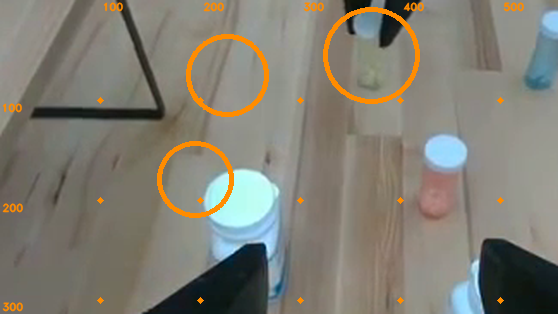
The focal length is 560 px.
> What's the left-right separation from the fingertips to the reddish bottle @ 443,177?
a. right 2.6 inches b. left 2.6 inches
a. right 2.6 inches
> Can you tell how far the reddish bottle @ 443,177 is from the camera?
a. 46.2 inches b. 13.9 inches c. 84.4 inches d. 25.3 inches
b. 13.9 inches
